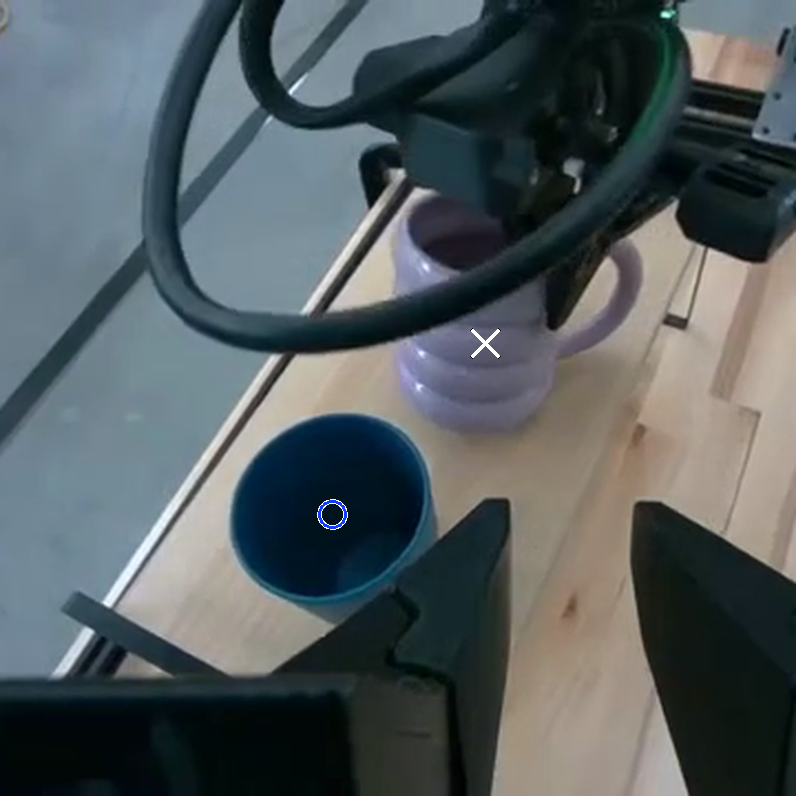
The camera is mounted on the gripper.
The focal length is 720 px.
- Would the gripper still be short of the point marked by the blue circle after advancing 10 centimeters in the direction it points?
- yes
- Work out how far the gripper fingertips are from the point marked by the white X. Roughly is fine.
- About 22 centimeters straight-line.
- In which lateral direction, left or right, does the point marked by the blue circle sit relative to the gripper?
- left
